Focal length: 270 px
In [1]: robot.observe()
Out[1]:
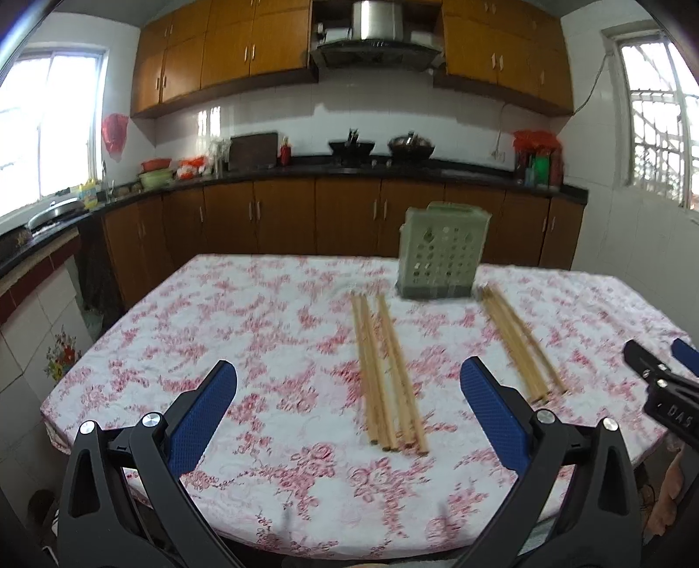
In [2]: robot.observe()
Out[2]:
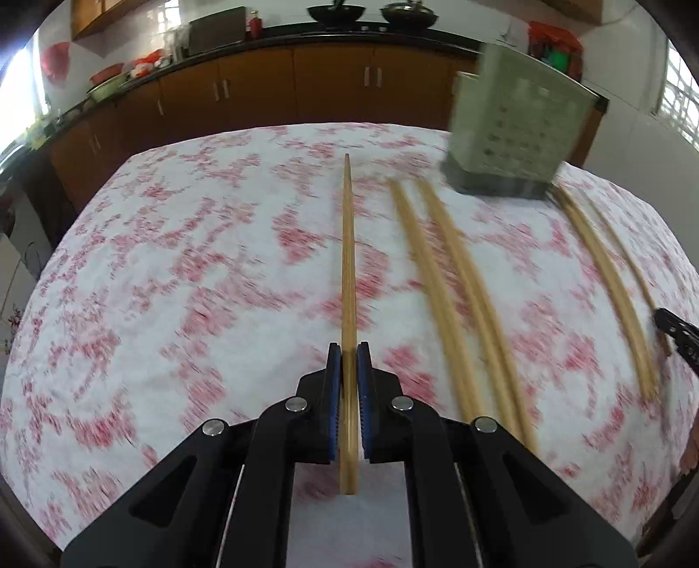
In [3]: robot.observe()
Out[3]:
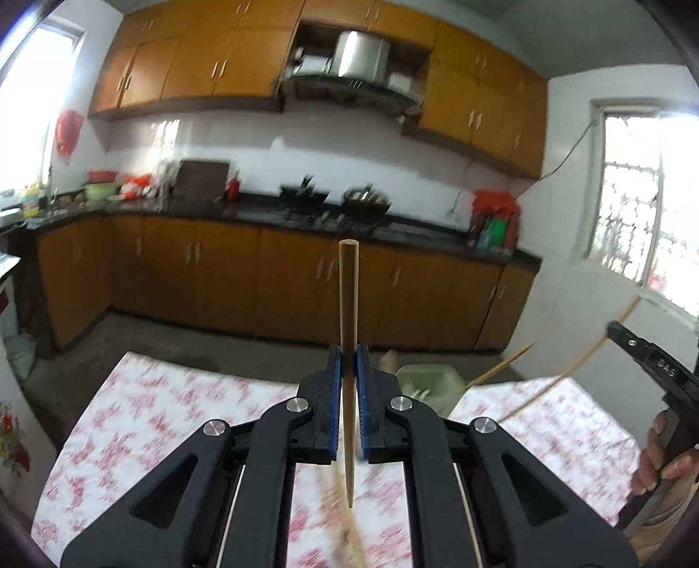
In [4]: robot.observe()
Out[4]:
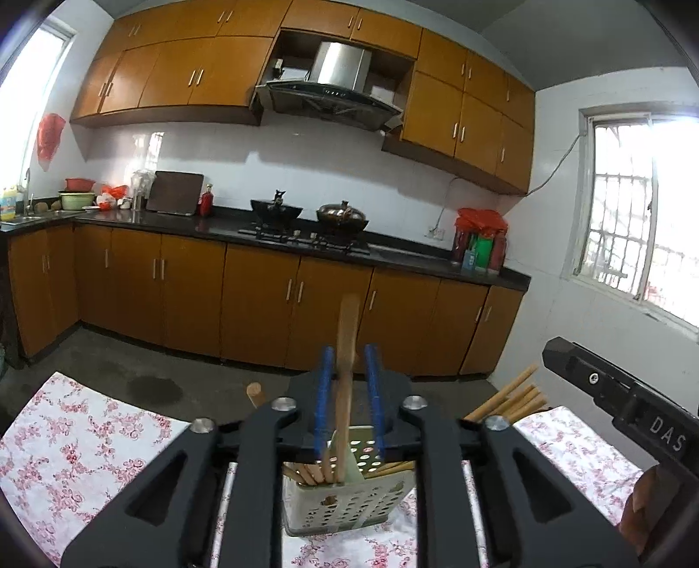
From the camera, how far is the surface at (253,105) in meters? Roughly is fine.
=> The surface at (253,105) sits about 1.3 m away.
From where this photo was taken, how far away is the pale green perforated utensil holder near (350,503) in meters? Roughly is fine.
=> Somewhere near 0.2 m.
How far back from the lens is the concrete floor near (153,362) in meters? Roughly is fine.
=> It's 1.2 m away.
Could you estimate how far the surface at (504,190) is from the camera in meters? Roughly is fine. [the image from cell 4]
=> The camera is 1.8 m from the surface at (504,190).
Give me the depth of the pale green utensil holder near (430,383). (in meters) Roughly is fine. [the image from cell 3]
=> Approximately 0.4 m.
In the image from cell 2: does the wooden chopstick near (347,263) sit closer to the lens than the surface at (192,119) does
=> yes
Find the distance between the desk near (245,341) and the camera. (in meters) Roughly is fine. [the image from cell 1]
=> Estimated at 0.3 m.
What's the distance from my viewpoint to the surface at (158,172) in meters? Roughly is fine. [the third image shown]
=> I'd say 1.5 m.
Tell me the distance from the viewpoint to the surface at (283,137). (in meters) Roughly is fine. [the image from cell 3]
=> I'd say 1.7 m.
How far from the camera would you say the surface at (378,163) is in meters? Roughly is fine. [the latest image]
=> 1.8 m.
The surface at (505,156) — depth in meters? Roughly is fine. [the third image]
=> Roughly 1.6 m from the viewpoint.
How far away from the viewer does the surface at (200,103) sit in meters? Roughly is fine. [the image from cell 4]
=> Its depth is about 1.1 m.
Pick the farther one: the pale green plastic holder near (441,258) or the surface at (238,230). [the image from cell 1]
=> The surface at (238,230) is further away.
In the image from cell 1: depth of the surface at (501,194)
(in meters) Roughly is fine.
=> Maybe 1.4 m.
